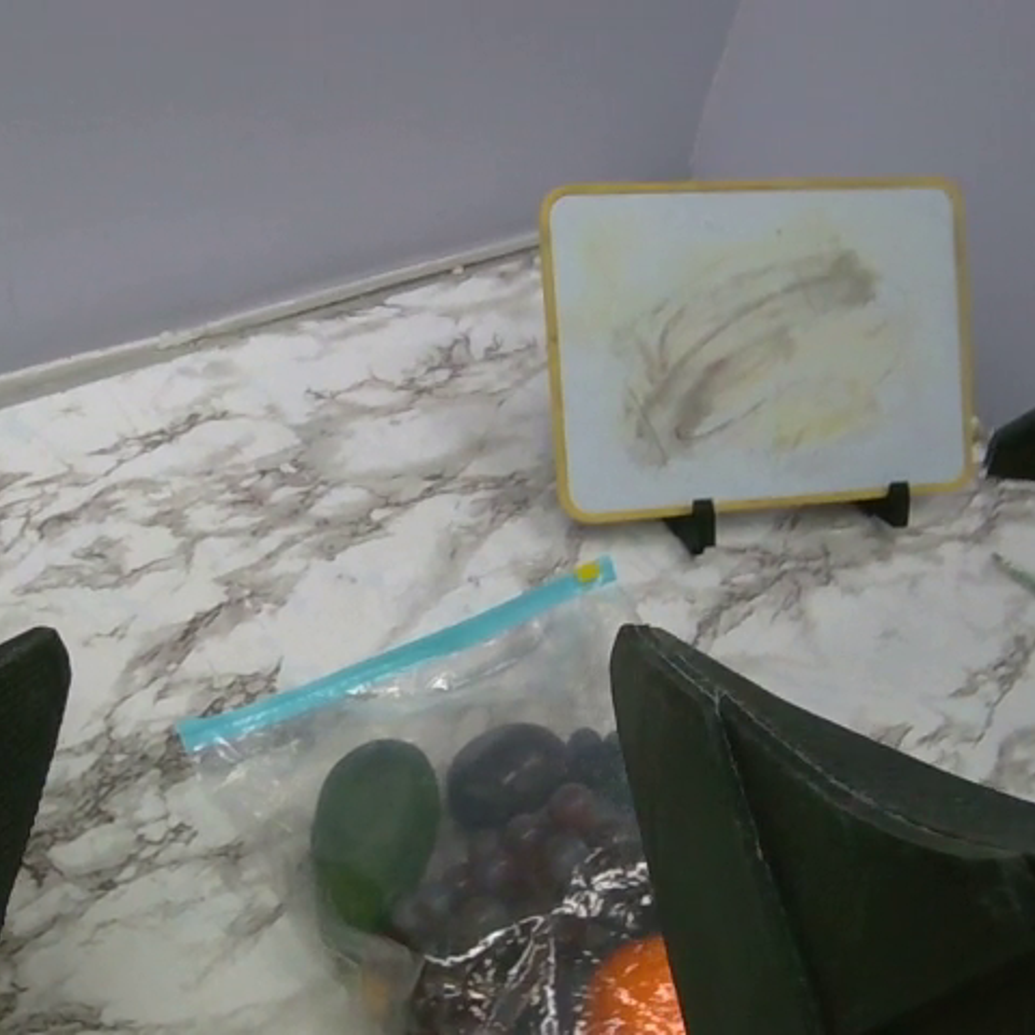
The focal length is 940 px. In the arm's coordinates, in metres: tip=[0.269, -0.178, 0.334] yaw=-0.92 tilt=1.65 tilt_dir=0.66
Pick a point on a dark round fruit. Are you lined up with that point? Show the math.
Dark round fruit: at (505, 775)
Spot straight below the gripper: below the image
Gap right in the image ~ 0.091 m
Gap up in the image ~ 0.132 m
Image right, in the arm's axes = (cos(yaw), sin(yaw)) = (cos(-0.92), sin(-0.92)) = (0.606, -0.796)
Image up, in the arm's axes = (-sin(yaw), cos(yaw)) = (0.796, 0.606)
Move = gap right * image right + gap up * image up = 0.091 * (0.606, -0.796) + 0.132 * (0.796, 0.606) = (0.160, 0.008) m
New position = tip + move = (0.269, -0.178) + (0.160, 0.008) = (0.429, -0.170) m
Distance to move = sqrt(0.160**2 + 0.008**2) = 0.160 m
Lined up (within 0.02 m)? 0.160 >= 0.02, so no
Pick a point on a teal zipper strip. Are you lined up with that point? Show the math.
Teal zipper strip: at (205, 732)
Spot straight below the gripper: below the image
Gap right in the image ~ -0.055 m
Gap up in the image ~ 0.169 m
Image right, in the arm's axes = (cos(yaw), sin(yaw)) = (cos(-0.92), sin(-0.92)) = (0.606, -0.796)
Image up, in the arm's axes = (-sin(yaw), cos(yaw)) = (0.796, 0.606)
Move = gap right * image right + gap up * image up = -0.055 * (0.606, -0.796) + 0.169 * (0.796, 0.606) = (0.101, 0.146) m
New position = tip + move = (0.269, -0.178) + (0.101, 0.146) = (0.370, -0.032) m
Distance to move = sqrt(0.101**2 + 0.146**2) = 0.178 m
Lined up (within 0.02 m)? 0.178 >= 0.02, so no
